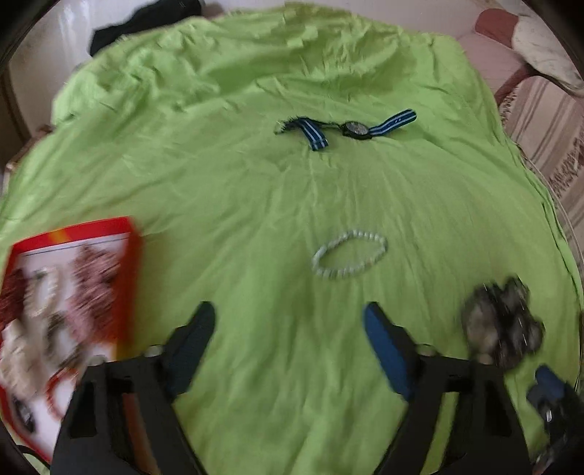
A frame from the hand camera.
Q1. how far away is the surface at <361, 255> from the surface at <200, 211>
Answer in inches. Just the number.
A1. 6.0

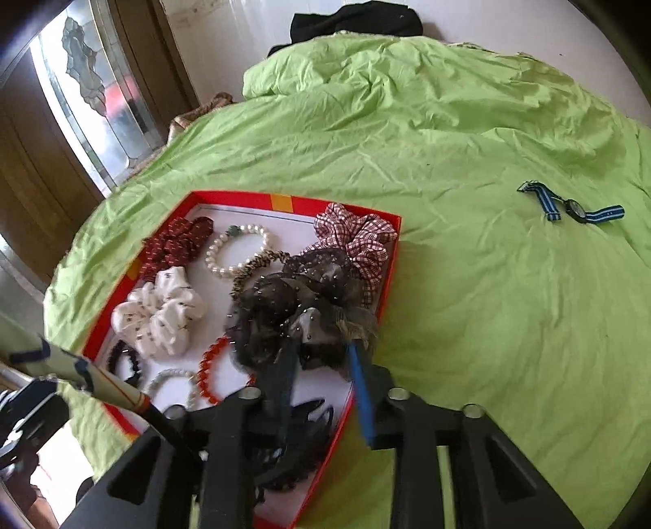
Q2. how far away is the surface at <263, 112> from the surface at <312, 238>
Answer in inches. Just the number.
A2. 13.1

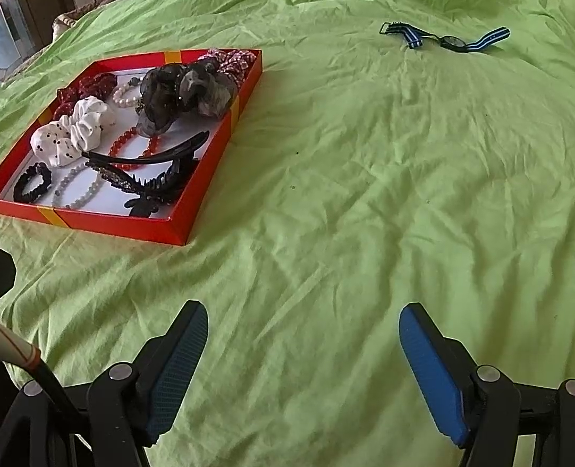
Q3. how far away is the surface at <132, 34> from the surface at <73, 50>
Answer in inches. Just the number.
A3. 6.0

